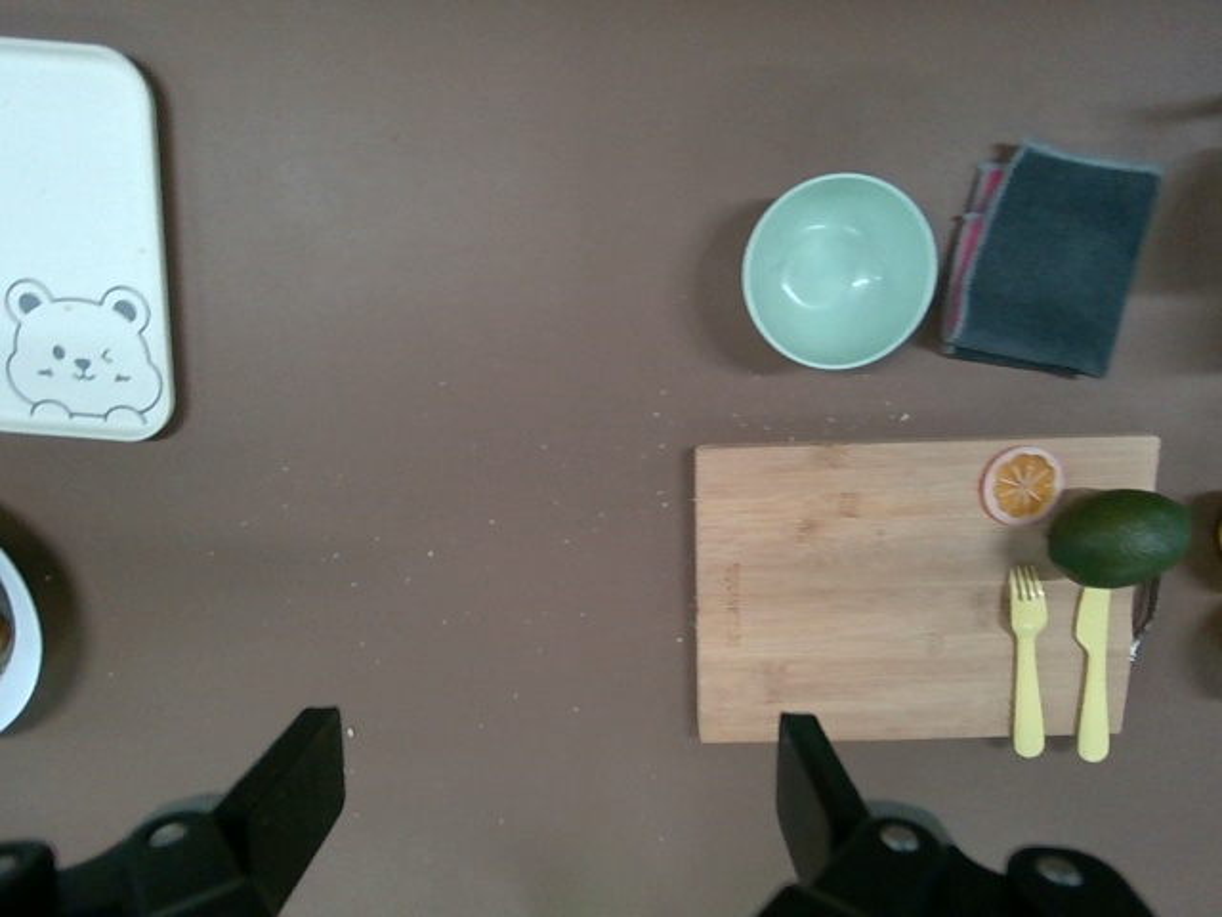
- Let's figure out how wide the green bowl at (842,256) is. In meters, please. Just the number.
= 0.118
